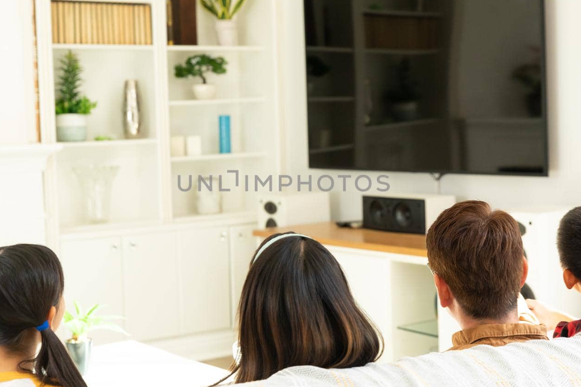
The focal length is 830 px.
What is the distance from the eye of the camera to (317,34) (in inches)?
181

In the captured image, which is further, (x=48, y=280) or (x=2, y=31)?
(x=2, y=31)

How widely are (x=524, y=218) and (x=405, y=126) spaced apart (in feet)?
3.36

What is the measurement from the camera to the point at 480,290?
4.90 feet

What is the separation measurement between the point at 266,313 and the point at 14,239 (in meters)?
2.99

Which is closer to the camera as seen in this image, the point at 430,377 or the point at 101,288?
the point at 430,377

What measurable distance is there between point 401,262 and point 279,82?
170 cm

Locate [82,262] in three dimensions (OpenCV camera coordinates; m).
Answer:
(-1.09, 0.36, 4.35)

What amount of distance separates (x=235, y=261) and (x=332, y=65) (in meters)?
1.25

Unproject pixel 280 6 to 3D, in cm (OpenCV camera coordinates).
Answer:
(-6, -112, 497)

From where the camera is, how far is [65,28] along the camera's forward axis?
4.34m

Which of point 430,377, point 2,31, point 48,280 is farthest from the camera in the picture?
point 2,31

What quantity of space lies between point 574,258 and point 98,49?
341 cm

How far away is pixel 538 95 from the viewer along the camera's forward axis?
3.46 meters

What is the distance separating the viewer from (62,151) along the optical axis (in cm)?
462

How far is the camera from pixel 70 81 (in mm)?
4433

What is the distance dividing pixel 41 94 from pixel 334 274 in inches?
124

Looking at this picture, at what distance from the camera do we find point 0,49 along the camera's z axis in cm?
414

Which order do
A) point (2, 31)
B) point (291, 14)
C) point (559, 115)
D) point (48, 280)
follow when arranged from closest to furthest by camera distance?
point (48, 280)
point (559, 115)
point (2, 31)
point (291, 14)

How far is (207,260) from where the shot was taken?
4.70m

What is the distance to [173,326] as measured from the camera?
4.63 m

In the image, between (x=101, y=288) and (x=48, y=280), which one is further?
(x=101, y=288)

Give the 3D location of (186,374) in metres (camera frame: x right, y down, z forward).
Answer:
(-0.32, 0.55, 2.55)
